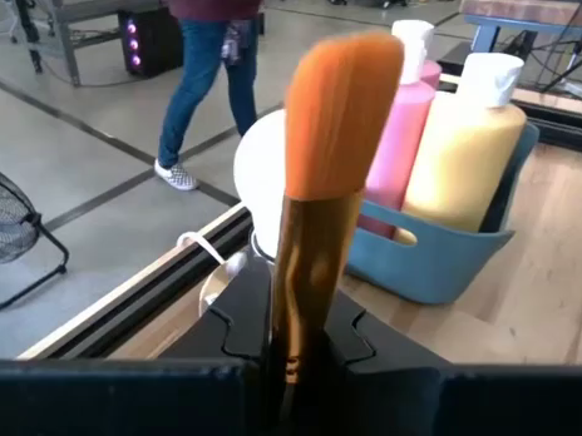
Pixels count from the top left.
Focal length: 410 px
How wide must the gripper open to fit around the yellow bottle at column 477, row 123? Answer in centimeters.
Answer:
About 4.8cm.
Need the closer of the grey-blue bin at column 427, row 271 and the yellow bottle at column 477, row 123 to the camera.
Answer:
The yellow bottle is closer to the camera.
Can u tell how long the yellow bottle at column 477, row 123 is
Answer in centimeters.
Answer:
10.0cm end to end.
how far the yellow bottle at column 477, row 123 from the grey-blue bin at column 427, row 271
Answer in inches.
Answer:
Around 3.8in.
